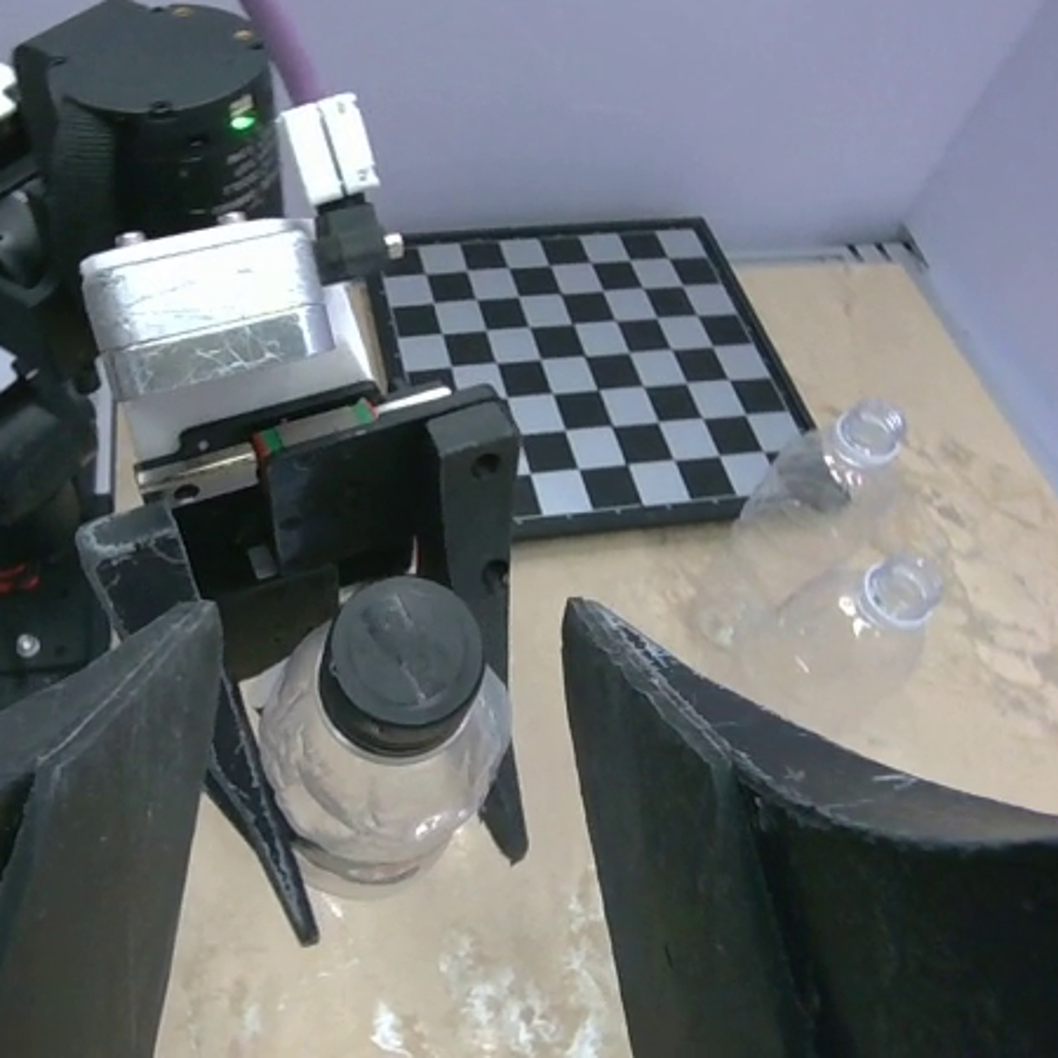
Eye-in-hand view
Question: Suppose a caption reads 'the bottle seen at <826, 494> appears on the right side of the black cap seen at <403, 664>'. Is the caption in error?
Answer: No.

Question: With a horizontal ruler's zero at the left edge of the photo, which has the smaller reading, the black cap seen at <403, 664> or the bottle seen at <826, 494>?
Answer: The black cap.

